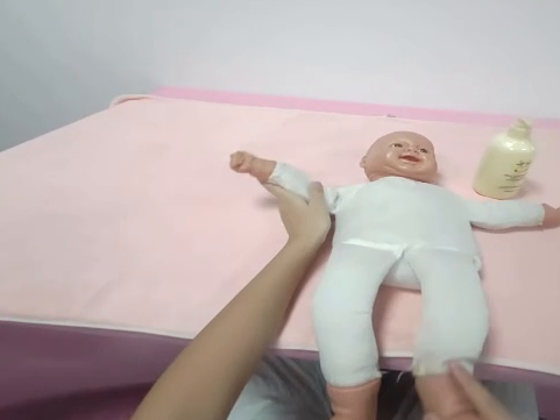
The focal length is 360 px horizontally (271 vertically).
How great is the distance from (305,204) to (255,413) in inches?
13.93

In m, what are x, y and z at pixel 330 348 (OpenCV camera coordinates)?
(0.046, 0.154, 0.334)

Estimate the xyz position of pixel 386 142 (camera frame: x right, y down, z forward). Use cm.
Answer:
(15.9, -13.4, 51.8)

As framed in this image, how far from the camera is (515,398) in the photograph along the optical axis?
0.53 meters

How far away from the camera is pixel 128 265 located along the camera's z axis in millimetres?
486

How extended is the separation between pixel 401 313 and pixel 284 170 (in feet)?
0.88

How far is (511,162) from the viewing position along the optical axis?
467mm

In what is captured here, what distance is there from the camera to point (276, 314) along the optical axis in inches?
14.96

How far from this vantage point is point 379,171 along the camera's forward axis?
20.02 inches

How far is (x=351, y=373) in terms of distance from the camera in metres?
0.32

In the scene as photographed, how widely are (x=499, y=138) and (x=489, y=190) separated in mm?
112

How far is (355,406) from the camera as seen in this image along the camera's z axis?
1.044 feet

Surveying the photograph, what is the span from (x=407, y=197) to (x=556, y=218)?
231 mm

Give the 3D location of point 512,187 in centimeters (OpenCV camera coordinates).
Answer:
(36.2, -4.3, 50.3)

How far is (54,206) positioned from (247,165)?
287 mm

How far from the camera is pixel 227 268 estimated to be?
463 millimetres

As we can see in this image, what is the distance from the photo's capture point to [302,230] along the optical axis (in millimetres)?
440
